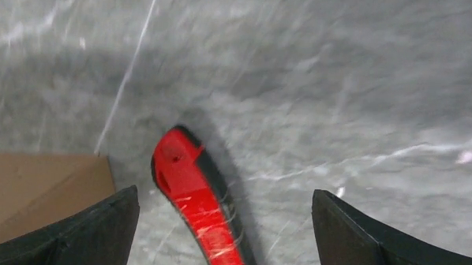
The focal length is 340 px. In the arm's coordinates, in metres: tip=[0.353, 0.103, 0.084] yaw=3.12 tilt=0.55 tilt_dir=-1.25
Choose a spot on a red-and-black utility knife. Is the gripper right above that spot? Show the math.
Red-and-black utility knife: at (187, 176)
Where the gripper would land: (254, 142)
Offset right in the image ≈ -0.038 m
Offset up in the image ≈ -0.017 m
Image right, in the arm's axes = (cos(yaw), sin(yaw)) = (cos(3.12), sin(3.12)) = (-1.000, 0.022)
Image up, in the arm's axes = (-sin(yaw), cos(yaw)) = (-0.022, -1.000)
Move = offset right × image right + offset up × image up = -0.038 × (-1.000, 0.022) + (-0.017) × (-0.022, -1.000) = (0.038, 0.016) m
Target = tip + move = (0.353, 0.103) + (0.038, 0.016) = (0.391, 0.119) m
Length of the move = √(0.038² + 0.016²) = 0.041 m
Lined up (within 0.02 m)? 0.041 ≥ 0.02, so no
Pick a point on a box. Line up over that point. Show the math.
Box: at (17, 222)
Where the gripper would land: (254, 142)
Offset right in the image ≈ -0.103 m
Offset up in the image ≈ -0.020 m
Image right, in the arm's axes = (cos(yaw), sin(yaw)) = (cos(3.12), sin(3.12)) = (-1.000, 0.022)
Image up, in the arm's axes = (-sin(yaw), cos(yaw)) = (-0.022, -1.000)
Move = offset right × image right + offset up × image up = -0.103 × (-1.000, 0.022) + (-0.020) × (-0.022, -1.000) = (0.103, 0.018) m
Target = tip + move = (0.353, 0.103) + (0.103, 0.018) = (0.456, 0.121) m
Length of the move = √(0.103² + 0.018²) = 0.105 m
Already lined up (within 0.02 m)? 0.105 ≥ 0.02, so no
